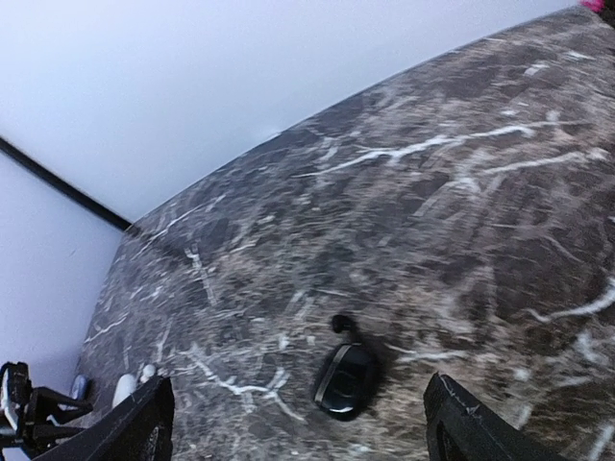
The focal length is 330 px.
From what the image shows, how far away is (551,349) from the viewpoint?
0.144 metres

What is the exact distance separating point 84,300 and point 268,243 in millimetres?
717

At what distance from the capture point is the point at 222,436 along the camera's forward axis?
27.0 cm

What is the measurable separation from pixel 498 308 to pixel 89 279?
96.2 centimetres

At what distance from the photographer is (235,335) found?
33.2cm

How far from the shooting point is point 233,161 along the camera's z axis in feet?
1.873

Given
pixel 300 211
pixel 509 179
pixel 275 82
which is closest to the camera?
pixel 509 179

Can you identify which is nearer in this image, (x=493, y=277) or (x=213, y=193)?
(x=493, y=277)

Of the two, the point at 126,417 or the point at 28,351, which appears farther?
the point at 28,351

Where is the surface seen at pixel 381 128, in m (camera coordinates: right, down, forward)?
(0.092, -0.115, 0.347)

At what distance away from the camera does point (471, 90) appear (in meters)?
0.283

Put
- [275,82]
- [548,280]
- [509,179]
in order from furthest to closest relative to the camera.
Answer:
[275,82] > [509,179] > [548,280]

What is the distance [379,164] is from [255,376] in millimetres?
239

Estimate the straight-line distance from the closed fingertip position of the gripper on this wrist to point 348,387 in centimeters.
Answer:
12.3

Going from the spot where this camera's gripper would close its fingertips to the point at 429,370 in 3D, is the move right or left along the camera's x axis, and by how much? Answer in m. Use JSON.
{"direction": "right", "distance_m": 0.085}

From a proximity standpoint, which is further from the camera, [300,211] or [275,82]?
[275,82]

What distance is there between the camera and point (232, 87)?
0.481 meters

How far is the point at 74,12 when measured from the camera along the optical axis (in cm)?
36.2

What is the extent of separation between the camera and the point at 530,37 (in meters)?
0.257

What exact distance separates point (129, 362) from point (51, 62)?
1.866ft

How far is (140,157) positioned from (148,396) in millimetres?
687

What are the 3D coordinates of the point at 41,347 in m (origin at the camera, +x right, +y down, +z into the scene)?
(-0.670, 0.302, 0.642)

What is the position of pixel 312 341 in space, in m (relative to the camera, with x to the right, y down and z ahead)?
(0.012, 0.092, 0.266)

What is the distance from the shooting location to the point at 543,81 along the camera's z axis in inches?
8.92

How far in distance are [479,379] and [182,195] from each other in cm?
63.3

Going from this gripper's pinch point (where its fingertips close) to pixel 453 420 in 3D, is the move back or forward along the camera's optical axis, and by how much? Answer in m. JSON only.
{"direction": "back", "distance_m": 0.019}

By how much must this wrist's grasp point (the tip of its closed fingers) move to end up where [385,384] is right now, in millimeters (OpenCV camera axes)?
(60, 54, 112)
